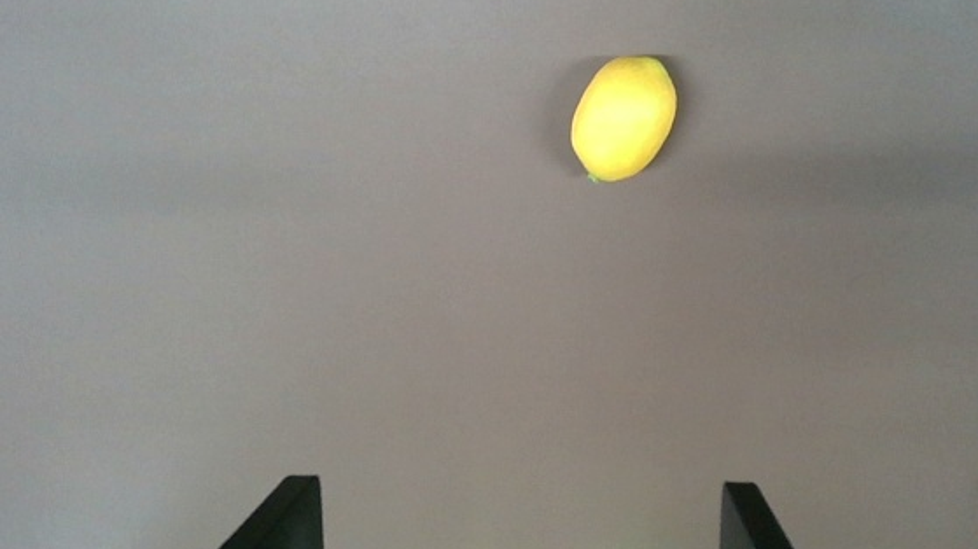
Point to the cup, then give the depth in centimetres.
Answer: I can't tell, because I don't see any cup.
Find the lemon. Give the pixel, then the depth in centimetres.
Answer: (623, 119), 43 centimetres
